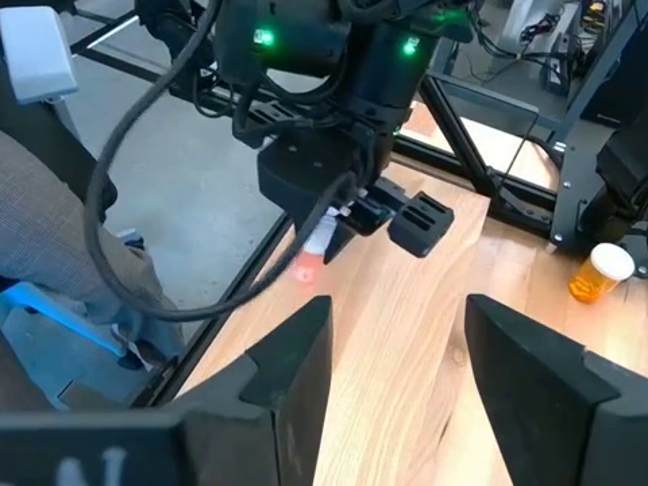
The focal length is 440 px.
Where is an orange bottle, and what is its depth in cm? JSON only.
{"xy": [606, 269], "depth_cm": 47.3}
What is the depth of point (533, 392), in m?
0.07
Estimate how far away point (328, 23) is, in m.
0.24
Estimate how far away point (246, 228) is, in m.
1.58
